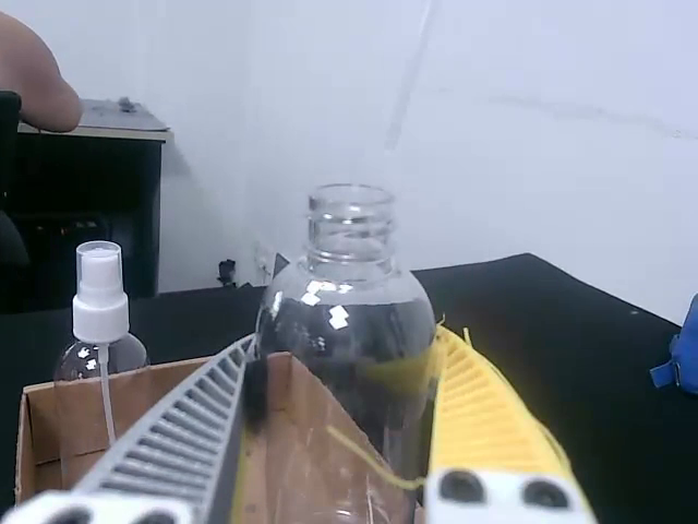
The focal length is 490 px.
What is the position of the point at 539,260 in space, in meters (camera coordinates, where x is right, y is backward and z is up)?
(0.334, -0.820, -0.008)

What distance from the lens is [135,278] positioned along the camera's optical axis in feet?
5.699

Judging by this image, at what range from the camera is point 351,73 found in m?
1.240

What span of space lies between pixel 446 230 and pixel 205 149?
1.080m

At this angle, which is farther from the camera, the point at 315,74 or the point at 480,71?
the point at 315,74

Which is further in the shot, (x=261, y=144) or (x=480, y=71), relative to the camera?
(x=261, y=144)

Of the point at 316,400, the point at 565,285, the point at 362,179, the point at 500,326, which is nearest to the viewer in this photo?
the point at 316,400

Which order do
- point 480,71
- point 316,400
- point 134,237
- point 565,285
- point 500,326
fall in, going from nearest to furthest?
1. point 316,400
2. point 500,326
3. point 565,285
4. point 480,71
5. point 134,237

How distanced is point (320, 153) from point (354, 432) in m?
1.330

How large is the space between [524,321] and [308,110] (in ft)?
3.364

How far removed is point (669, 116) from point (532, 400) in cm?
46.9

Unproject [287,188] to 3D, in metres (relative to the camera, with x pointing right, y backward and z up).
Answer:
(-0.157, -1.577, 0.214)

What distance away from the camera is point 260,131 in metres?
1.699

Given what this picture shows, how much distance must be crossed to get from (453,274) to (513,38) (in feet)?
1.458

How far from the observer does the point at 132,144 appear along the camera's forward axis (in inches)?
61.73

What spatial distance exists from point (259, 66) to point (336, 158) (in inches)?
22.54

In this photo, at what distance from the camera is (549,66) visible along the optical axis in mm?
797

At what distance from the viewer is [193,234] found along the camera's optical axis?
6.064ft

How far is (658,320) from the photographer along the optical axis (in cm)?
65.2

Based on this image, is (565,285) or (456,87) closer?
(565,285)

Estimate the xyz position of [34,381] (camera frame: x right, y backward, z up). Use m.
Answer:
(-0.214, -0.353, -0.089)

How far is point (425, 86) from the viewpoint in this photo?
1.026m

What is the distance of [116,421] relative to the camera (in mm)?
231
